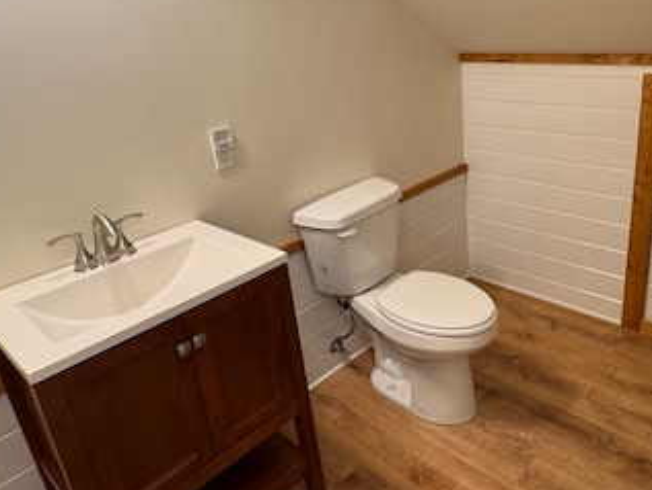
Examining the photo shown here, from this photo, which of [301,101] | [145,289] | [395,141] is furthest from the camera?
[395,141]

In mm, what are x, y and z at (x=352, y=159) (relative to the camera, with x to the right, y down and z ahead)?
(115, -330, 2022)

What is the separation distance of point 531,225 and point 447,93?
0.72 m

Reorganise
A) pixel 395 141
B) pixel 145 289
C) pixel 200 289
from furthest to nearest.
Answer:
1. pixel 395 141
2. pixel 145 289
3. pixel 200 289

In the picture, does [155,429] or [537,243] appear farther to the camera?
[537,243]

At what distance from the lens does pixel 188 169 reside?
5.32ft

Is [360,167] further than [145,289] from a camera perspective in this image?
Yes

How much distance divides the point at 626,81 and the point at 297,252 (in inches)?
54.3

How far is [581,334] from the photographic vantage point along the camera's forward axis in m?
2.22

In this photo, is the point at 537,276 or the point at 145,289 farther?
the point at 537,276

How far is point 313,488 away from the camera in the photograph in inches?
65.7

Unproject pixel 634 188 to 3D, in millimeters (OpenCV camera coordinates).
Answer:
(1221, -223, 1953)

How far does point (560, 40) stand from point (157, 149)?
1.47 m

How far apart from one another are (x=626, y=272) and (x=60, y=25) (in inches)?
84.0

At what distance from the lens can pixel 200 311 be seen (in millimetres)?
1265

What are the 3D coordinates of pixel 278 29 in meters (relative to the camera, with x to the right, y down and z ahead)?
(-0.14, -0.68, 1.67)

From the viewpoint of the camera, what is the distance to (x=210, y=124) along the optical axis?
1.62 meters

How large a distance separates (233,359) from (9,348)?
45 centimetres

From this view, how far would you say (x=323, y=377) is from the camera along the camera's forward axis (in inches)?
87.7

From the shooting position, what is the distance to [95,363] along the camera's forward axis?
1.15m

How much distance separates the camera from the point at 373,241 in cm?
195

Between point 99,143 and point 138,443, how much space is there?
728 millimetres

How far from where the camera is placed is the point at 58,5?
1.30m
